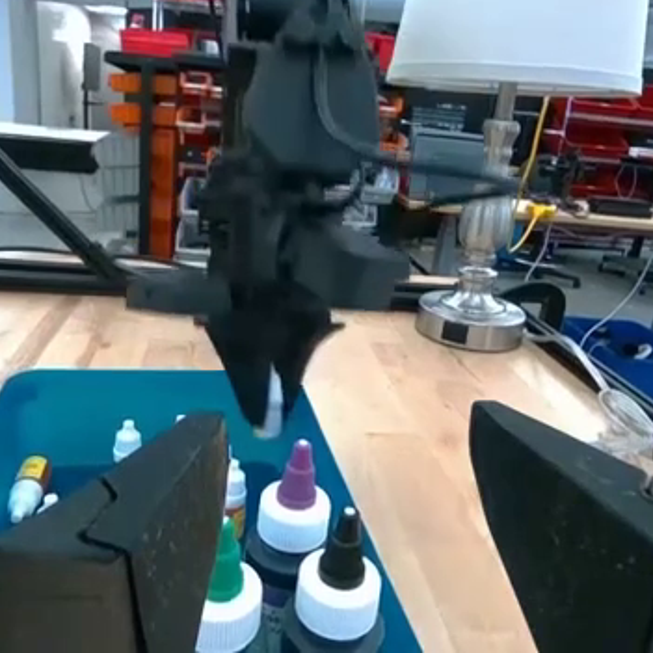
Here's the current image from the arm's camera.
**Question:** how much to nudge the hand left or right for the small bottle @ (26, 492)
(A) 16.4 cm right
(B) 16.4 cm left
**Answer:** (B)

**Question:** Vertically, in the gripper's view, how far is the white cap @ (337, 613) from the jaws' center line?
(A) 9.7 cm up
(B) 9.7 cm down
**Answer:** (B)

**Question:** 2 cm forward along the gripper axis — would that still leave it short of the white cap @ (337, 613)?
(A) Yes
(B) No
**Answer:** (A)

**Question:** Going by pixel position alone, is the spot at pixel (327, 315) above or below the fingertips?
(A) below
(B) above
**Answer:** (B)

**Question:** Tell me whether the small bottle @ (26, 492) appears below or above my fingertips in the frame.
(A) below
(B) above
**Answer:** (A)

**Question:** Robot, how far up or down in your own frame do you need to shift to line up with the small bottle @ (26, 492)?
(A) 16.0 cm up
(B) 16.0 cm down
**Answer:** (B)

